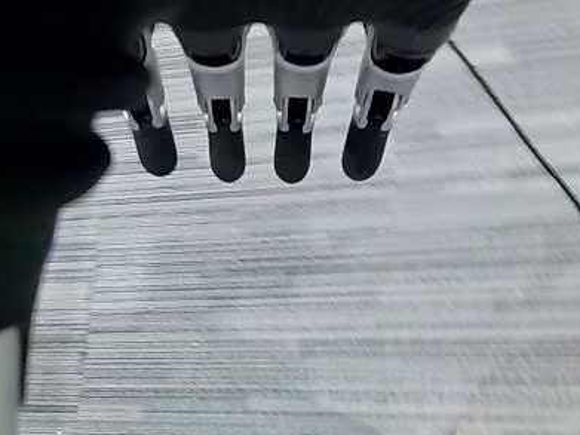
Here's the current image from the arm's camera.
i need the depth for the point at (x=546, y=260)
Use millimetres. 542 millimetres.
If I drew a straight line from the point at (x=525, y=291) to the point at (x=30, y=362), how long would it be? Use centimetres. 61.6 centimetres.
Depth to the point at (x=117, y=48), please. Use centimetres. 5.9 centimetres.
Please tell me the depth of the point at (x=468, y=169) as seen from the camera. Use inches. 22.9 inches.
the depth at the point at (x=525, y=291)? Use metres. 0.536 metres.
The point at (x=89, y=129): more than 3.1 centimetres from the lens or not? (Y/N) Y.
